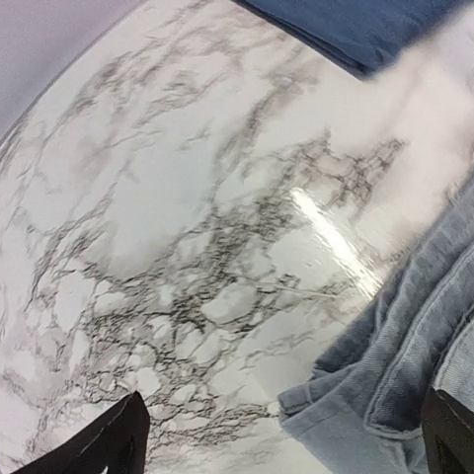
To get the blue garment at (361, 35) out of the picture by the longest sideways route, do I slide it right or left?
Left.
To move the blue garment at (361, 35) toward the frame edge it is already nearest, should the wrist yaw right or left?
Left.
